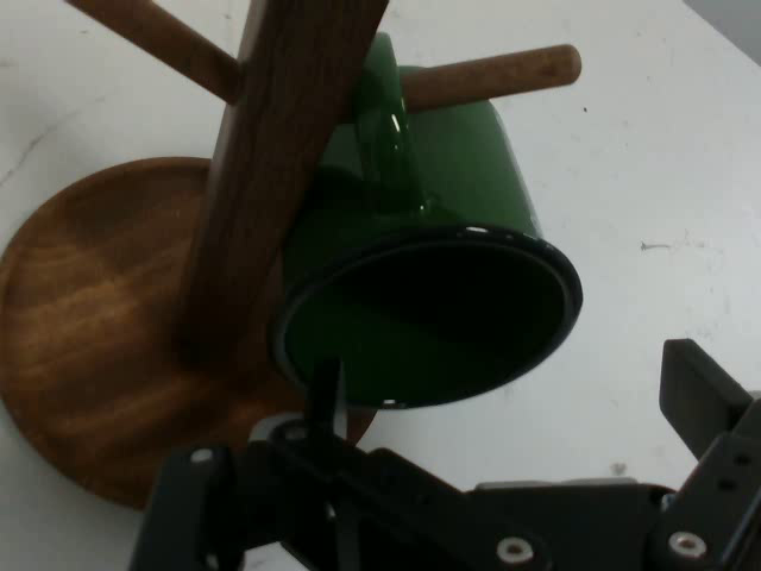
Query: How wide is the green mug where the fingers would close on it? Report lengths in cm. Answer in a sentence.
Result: To grasp the green mug, the gripper must open about 8.6 centimeters.
